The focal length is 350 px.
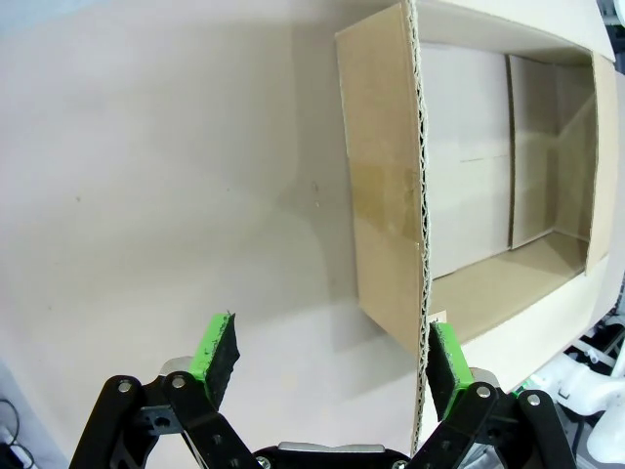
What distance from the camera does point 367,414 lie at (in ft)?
1.32

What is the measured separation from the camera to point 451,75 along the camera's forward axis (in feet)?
1.04

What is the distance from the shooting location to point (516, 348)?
0.999 feet

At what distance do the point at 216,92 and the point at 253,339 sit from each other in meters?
0.21

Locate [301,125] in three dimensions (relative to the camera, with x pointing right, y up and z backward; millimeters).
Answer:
(-9, 93, -279)

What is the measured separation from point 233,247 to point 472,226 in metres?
0.26

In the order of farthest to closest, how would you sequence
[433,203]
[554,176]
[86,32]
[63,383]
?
[554,176], [433,203], [63,383], [86,32]

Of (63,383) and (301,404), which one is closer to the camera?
(63,383)

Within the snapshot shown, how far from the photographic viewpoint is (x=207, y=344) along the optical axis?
117mm

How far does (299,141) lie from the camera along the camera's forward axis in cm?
28.2

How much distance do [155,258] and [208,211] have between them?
57 mm

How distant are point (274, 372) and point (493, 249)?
0.970 ft

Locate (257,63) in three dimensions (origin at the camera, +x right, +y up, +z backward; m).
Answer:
(-0.043, 0.138, -0.251)

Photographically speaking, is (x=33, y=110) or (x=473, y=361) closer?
(x=33, y=110)

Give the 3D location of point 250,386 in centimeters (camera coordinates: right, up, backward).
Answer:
(-6.2, -14.5, -32.7)

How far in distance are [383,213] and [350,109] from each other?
91 millimetres

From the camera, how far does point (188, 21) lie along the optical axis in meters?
0.22

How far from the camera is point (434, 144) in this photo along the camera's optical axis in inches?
12.95

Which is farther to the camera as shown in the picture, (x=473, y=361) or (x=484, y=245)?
(x=484, y=245)

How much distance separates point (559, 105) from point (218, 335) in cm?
51.9

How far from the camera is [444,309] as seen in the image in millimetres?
314

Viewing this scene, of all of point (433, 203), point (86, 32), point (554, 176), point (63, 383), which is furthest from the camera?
point (554, 176)

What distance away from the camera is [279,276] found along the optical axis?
0.31 m
